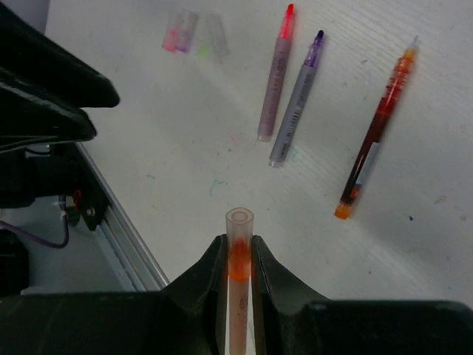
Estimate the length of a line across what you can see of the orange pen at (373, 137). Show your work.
True span: about 12.0 cm
Edges: (341, 218), (412, 42)
Span in pixels = sqrt((412 - 341)^2 + (218 - 42)^2) = 190 px
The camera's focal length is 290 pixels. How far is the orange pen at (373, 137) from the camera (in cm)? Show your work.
Depth = focal length * true span / span in pixels = 290 * 12.0 / 190 = 18.3 cm
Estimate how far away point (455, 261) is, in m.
0.172
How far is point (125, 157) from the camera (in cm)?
39.4
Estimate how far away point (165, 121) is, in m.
0.331
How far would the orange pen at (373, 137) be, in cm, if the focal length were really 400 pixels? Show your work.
Depth = focal length * true span / span in pixels = 400 * 12.0 / 190 = 25.3 cm
